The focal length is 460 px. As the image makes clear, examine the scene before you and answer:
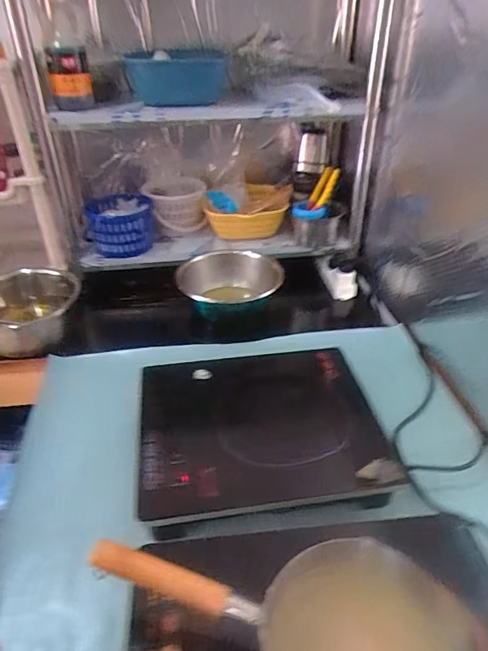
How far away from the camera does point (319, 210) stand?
1227 millimetres

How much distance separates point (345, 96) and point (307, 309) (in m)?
0.555

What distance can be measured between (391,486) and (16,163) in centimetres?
118.3

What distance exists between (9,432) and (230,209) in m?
0.778

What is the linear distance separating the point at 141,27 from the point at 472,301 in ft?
3.460

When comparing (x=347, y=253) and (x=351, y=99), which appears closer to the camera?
(x=351, y=99)

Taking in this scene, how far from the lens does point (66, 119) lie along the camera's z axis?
1036 mm

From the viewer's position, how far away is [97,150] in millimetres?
1356

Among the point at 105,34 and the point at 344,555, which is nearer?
the point at 344,555

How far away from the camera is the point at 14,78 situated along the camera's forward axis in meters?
0.976

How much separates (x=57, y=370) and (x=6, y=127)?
63.4 centimetres

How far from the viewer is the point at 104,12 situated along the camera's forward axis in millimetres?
1153

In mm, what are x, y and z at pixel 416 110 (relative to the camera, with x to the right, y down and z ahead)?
(398, -495, 1062)

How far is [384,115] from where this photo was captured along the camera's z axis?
1.082 meters

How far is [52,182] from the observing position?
1155mm

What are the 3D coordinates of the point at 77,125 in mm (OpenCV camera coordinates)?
(-382, -458, 1055)

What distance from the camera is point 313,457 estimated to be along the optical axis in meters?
0.694

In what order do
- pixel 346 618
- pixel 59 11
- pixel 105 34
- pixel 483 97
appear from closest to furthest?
1. pixel 346 618
2. pixel 59 11
3. pixel 483 97
4. pixel 105 34

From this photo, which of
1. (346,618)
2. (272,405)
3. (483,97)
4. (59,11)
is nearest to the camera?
(346,618)

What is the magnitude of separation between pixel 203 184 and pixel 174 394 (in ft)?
2.750

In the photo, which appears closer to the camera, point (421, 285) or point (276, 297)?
point (421, 285)

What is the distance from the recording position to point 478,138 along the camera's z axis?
1.183m

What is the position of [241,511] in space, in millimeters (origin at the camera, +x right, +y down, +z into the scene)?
(-3, 256, 635)
